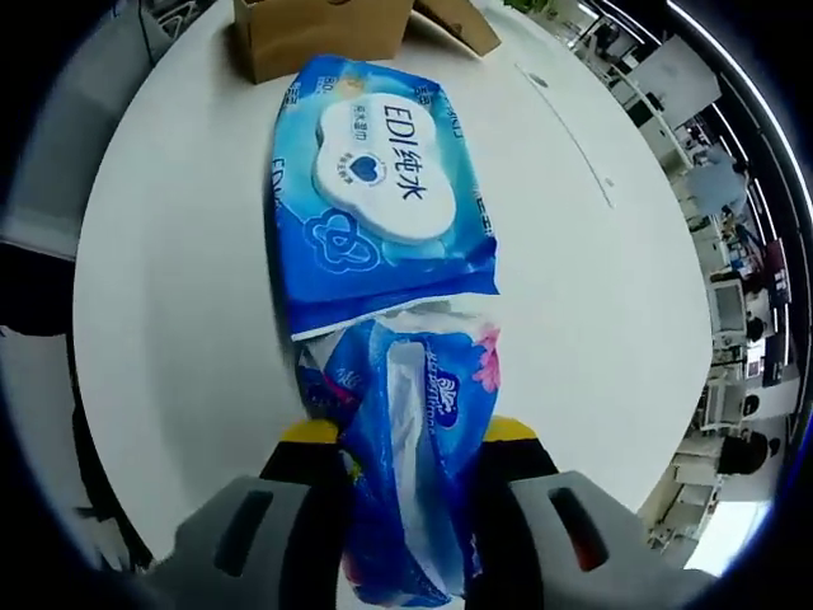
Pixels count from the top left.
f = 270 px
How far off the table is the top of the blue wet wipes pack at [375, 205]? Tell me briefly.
It reaches 0.045 metres.
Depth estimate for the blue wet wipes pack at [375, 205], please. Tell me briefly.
Approximately 0.115 metres.
